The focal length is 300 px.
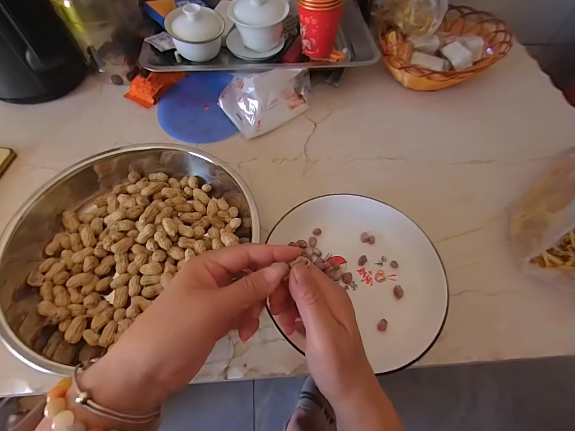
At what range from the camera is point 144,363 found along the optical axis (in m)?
0.188

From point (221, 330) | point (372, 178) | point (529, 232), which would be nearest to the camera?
point (221, 330)

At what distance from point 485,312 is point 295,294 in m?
0.262

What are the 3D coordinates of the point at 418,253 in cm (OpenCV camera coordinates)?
(15.5, 4.5, 36.1)

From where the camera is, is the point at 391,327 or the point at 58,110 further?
the point at 58,110

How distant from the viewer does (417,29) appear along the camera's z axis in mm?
555

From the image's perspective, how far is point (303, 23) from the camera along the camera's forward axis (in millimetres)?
476

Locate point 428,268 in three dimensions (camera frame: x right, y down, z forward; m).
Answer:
(0.161, 0.061, 0.348)

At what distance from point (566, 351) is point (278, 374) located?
0.329 meters

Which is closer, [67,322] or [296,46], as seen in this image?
[67,322]

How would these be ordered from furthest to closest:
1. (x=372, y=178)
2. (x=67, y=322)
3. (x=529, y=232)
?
1. (x=372, y=178)
2. (x=529, y=232)
3. (x=67, y=322)

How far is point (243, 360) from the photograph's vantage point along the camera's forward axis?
32.1 centimetres

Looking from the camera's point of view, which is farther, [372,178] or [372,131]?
[372,131]

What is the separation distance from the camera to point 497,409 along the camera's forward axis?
72.8 centimetres

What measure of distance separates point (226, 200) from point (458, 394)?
2.510ft

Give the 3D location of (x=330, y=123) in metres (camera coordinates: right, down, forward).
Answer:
(0.073, -0.157, 0.518)

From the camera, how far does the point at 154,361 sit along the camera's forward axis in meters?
0.190

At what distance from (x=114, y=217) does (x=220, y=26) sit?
0.338m

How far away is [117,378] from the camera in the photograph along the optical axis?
0.185m

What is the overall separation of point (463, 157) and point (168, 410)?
0.759m

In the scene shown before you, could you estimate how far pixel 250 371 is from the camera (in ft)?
1.035

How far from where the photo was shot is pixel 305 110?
527 millimetres

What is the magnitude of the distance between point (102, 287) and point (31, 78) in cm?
37.9
